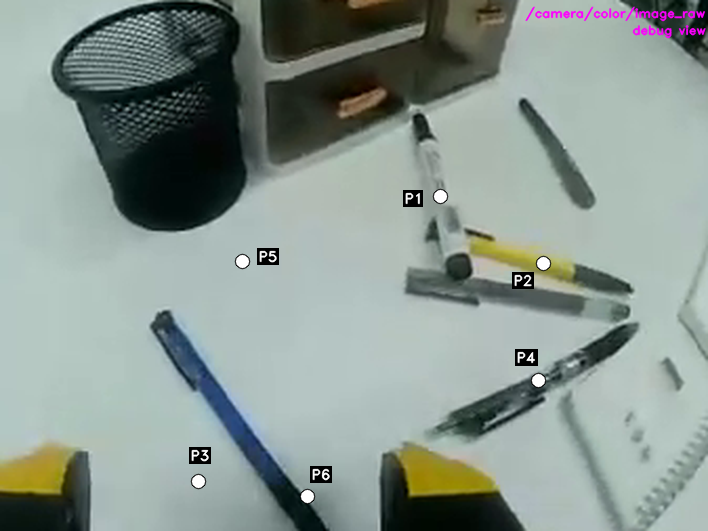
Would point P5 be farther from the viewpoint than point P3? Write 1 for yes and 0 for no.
1
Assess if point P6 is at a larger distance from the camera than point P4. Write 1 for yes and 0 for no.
0
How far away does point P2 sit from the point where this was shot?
~23.8 cm
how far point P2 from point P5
~16.7 cm
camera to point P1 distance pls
~23.7 cm
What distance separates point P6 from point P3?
~4.6 cm
